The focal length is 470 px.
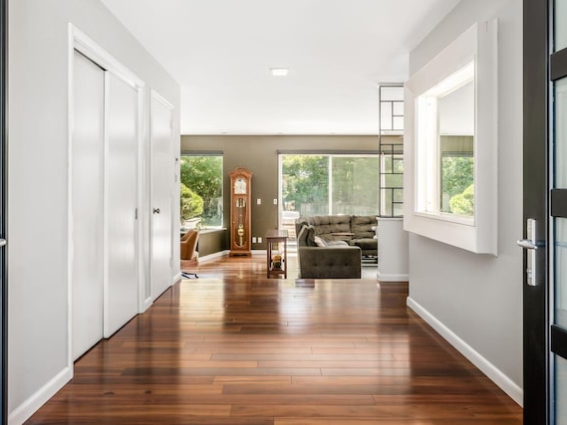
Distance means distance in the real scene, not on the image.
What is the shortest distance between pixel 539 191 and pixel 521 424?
123cm

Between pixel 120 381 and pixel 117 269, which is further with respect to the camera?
pixel 117 269

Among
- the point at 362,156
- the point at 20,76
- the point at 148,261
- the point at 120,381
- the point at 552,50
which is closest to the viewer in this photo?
the point at 552,50

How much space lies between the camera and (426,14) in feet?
11.1

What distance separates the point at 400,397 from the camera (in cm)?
239

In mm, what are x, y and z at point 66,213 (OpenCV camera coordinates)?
(-1204, 6, 2587)

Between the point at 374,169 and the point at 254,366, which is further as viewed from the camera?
the point at 374,169

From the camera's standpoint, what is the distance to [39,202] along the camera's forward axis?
2.30 m

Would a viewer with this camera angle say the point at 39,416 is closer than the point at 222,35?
Yes

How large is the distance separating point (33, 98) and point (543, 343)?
2.37 m

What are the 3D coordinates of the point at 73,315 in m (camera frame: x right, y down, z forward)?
(-1.30, 0.63, 2.88)

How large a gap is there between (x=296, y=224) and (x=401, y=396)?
655 centimetres

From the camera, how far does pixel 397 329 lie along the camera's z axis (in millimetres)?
3602

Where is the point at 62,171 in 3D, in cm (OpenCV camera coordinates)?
(-120, -22, 253)

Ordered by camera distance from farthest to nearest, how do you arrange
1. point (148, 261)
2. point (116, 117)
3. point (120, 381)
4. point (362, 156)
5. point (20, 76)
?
point (362, 156), point (148, 261), point (116, 117), point (120, 381), point (20, 76)

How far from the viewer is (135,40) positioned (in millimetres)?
3847

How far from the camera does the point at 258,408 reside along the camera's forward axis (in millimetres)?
2261

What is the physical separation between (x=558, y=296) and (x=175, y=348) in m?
2.42

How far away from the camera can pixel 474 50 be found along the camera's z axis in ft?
8.93

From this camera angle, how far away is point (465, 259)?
304cm

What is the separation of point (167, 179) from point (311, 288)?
6.42 feet

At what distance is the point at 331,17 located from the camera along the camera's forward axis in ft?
11.2

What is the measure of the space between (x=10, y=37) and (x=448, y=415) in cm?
262
